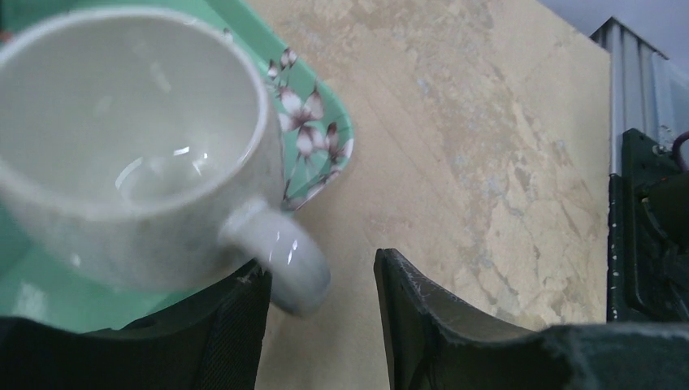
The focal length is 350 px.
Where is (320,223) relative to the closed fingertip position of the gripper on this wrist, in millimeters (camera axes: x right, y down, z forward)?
(-10, -10, 62)

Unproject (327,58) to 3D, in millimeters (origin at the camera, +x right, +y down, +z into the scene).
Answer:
(-17, -106, 265)

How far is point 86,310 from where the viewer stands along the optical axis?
0.497ft

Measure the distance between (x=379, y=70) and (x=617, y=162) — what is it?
0.855 feet

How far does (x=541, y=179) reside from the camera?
0.983 feet

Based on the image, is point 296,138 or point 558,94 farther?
point 558,94

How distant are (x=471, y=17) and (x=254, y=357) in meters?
0.374

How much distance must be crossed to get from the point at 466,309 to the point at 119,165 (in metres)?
0.147

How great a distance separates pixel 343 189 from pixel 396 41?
15.7cm

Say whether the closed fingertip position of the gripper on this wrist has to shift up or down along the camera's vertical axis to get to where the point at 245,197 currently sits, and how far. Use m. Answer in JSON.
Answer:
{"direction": "up", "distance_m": 0.025}

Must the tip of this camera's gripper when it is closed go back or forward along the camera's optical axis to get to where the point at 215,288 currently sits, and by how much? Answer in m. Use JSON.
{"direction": "back", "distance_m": 0.046}

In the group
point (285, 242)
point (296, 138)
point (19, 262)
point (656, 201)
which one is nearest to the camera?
point (285, 242)

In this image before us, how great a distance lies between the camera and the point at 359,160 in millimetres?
239

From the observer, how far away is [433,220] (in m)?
0.242

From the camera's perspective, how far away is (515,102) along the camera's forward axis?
1.077 feet

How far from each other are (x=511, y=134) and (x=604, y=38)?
0.986ft

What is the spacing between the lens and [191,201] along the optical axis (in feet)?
0.332

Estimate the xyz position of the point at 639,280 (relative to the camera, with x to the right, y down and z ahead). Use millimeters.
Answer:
(230, 65, 274)

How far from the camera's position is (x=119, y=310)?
0.156 meters

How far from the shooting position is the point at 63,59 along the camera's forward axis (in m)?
0.117

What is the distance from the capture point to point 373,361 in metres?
0.190

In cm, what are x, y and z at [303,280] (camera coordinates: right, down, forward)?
(-1.4, 2.6, 10.9)

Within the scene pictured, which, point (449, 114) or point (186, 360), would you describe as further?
point (449, 114)

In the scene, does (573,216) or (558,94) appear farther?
(558,94)

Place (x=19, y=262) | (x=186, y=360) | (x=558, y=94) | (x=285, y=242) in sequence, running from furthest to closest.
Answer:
(x=558, y=94) → (x=19, y=262) → (x=285, y=242) → (x=186, y=360)

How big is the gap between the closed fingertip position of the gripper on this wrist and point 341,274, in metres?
0.058

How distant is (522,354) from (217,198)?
90 millimetres
